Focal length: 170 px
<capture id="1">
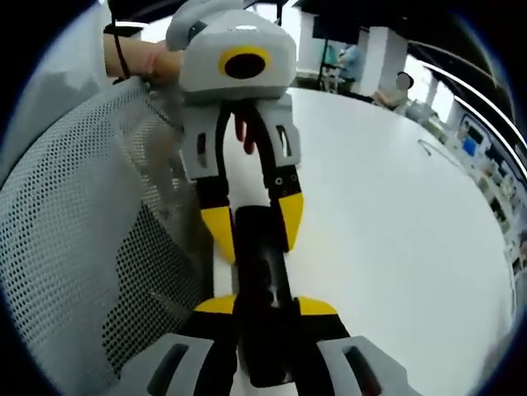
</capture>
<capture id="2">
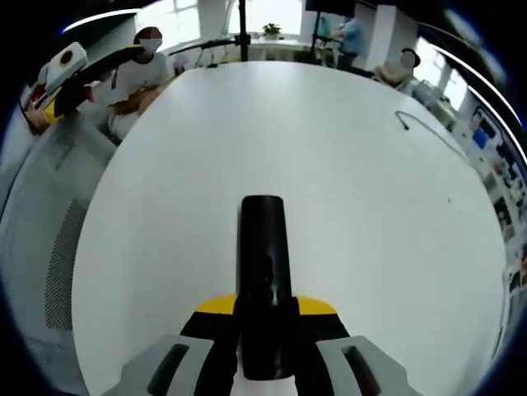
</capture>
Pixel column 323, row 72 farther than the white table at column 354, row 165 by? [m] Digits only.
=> 0.248
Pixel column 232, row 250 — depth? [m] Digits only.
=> 0.144
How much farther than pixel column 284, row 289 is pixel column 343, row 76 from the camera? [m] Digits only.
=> 0.343
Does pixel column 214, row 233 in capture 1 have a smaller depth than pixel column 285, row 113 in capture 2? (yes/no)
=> yes
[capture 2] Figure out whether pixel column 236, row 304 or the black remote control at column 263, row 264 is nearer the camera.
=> pixel column 236, row 304
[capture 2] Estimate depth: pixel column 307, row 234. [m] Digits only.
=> 0.152
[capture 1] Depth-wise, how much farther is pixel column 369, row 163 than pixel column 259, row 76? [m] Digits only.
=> 0.173
